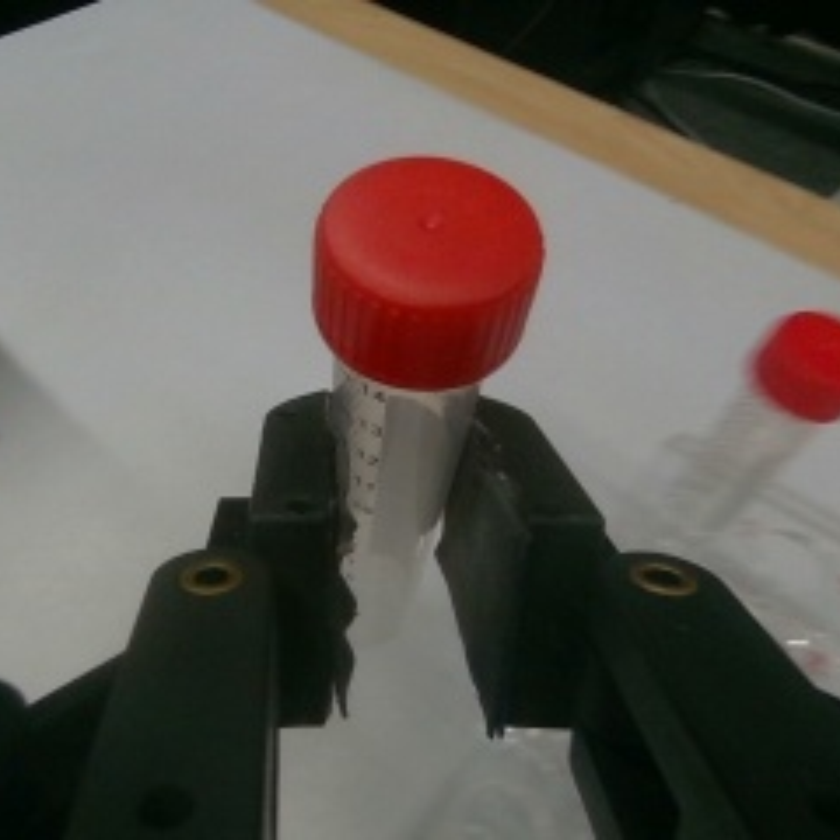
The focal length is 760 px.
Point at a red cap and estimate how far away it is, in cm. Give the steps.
Pixel: (428, 243)
Opposite edges: (428, 159), (428, 386)
Size in pixels = 386 - 159 = 227 px
Actual size ≈ 1.8 cm
Distance from the camera = focal length × actual size / size in pixels = 760 × 1.8 / 227 = 6.0 cm
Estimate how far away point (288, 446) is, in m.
0.087
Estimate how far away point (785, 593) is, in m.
0.253
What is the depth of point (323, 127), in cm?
43.0
